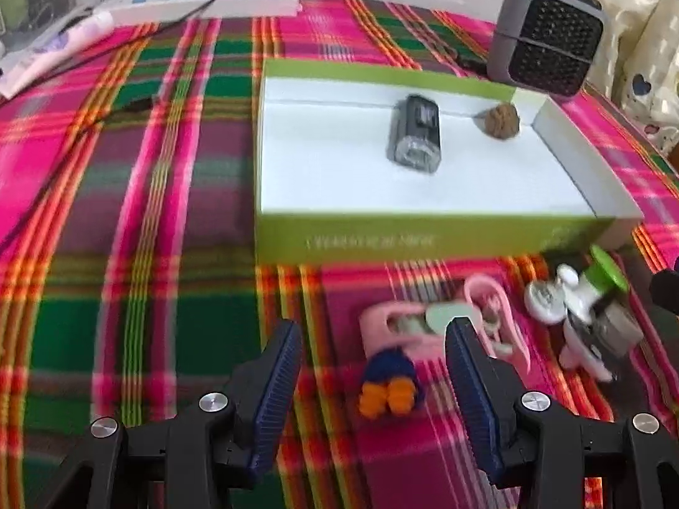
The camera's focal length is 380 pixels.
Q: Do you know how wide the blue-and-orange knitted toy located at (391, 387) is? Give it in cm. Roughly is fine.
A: 2 cm
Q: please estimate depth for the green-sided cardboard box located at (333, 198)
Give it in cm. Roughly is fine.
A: 21 cm
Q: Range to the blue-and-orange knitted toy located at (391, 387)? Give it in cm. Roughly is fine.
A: 13 cm
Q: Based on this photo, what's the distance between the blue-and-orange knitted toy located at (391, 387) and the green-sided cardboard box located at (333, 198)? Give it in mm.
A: 111 mm
